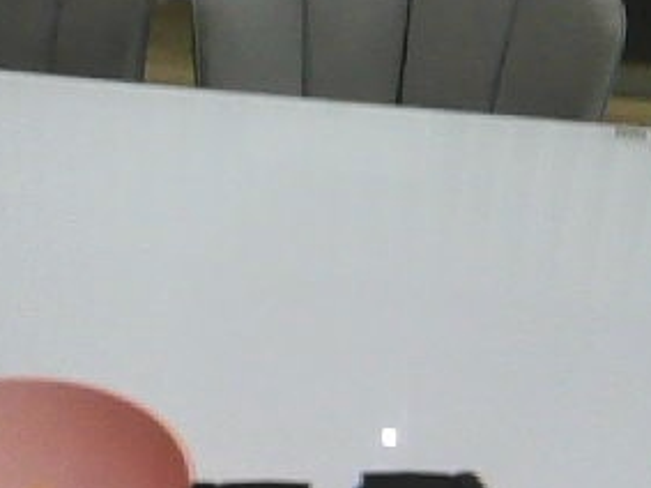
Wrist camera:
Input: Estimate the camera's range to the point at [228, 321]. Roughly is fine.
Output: Roughly 597 mm.
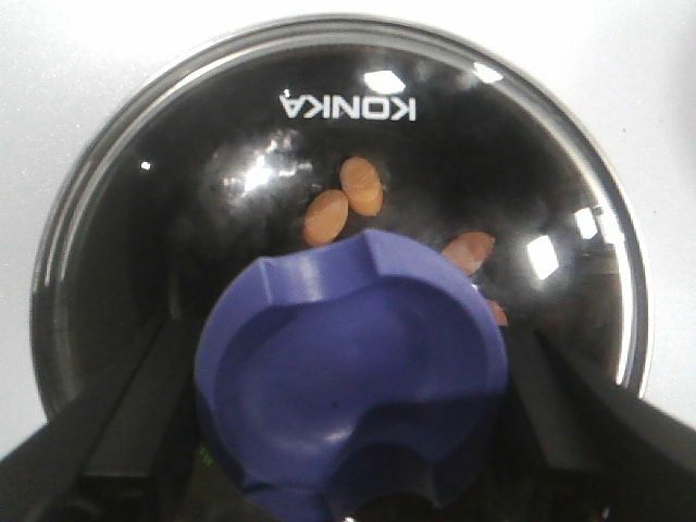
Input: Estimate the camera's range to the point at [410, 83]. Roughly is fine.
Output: Roughly 165 mm.
